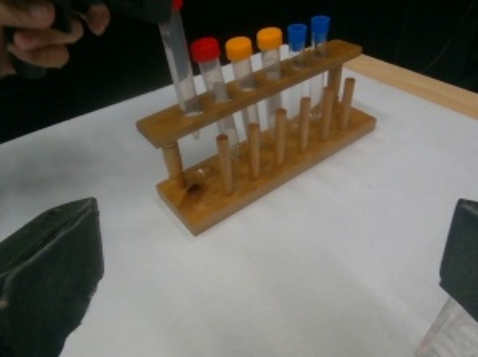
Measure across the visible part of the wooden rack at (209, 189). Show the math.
Real span: about 19.2 cm
Edges: (169, 176), (350, 102)
Span in the image = sqrt((350 - 169)^2 + (176 - 102)^2) = 196 px
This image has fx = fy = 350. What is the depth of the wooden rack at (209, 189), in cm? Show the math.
Distance = focal length * real span / span in the image = 350 * 19.2 / 196 = 34.3 cm
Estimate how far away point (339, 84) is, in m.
0.37
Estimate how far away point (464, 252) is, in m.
0.08
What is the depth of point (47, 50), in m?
0.27
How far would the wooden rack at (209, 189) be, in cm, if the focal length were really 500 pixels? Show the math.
Distance = focal length * real span / span in the image = 500 * 19.2 / 196 = 49.0 cm
